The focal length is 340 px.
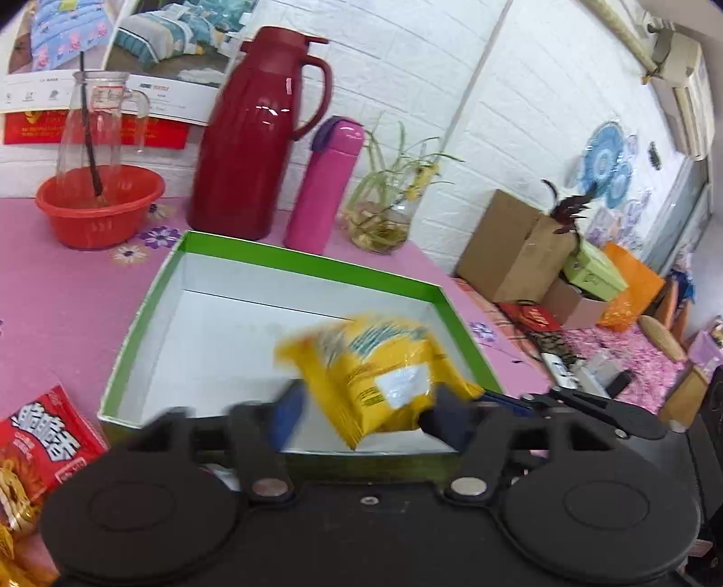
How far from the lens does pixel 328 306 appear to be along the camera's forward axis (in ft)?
1.156

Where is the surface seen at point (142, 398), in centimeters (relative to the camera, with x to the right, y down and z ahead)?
(-15.6, 6.1, 18.6)

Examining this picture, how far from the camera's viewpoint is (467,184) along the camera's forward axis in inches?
27.95

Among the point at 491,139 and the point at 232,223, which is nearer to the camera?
the point at 232,223

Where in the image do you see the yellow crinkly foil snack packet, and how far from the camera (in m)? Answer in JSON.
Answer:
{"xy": [379, 370], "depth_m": 0.134}

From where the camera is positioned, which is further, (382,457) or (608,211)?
(608,211)

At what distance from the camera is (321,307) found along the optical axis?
351 mm

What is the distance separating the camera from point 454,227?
77.8 centimetres

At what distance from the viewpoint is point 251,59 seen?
31.7 centimetres

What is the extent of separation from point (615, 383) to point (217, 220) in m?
0.822

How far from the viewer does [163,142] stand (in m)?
0.388

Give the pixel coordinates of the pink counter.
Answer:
(68, 289)

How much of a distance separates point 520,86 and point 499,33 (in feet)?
0.482

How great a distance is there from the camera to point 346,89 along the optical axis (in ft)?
1.548

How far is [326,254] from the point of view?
49.4 centimetres

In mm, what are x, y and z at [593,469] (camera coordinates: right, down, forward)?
(50, 36, 56)

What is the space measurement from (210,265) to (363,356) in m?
0.228

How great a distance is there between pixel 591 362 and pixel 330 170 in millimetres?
677

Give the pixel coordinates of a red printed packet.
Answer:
[45,443]

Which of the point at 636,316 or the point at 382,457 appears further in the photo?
the point at 636,316
